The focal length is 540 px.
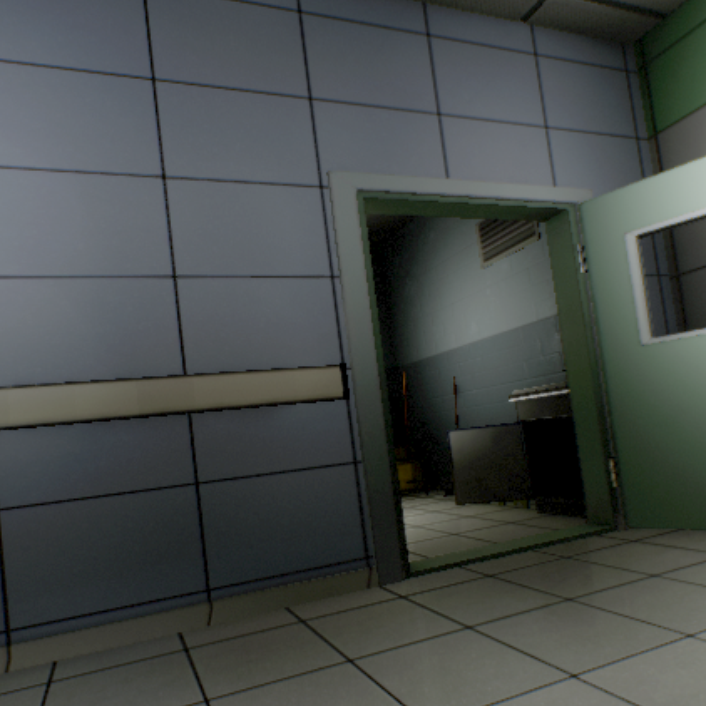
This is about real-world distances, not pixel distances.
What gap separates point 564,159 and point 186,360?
9.19 feet

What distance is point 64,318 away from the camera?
229 centimetres

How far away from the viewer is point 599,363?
354 centimetres

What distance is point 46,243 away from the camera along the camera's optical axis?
7.61 ft

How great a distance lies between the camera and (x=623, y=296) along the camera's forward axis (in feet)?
11.2

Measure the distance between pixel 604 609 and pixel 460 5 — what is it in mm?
3447

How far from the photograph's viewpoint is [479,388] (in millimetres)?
5749

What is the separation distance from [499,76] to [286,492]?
2.90 m

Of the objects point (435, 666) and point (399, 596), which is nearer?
point (435, 666)

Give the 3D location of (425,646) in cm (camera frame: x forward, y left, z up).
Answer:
(183, -26, -105)

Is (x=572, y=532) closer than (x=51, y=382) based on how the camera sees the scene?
No

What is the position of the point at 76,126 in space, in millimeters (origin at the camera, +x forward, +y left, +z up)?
(2479, 1273, 1024)

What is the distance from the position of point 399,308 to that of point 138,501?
528 centimetres

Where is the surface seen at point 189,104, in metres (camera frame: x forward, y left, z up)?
(2.74, 0.82, 1.21)

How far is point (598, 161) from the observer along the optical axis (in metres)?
3.89

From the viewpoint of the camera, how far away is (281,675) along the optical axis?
1690 millimetres

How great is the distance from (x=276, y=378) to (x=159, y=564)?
39.7 inches

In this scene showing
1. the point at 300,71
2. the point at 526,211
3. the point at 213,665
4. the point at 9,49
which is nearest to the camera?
the point at 213,665

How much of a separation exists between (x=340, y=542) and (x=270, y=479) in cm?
49

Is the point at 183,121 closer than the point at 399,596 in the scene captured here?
No

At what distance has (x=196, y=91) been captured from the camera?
2.76 meters

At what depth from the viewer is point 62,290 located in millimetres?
2307

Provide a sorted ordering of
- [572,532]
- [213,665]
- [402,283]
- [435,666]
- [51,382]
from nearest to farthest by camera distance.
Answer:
[435,666] → [213,665] → [51,382] → [572,532] → [402,283]
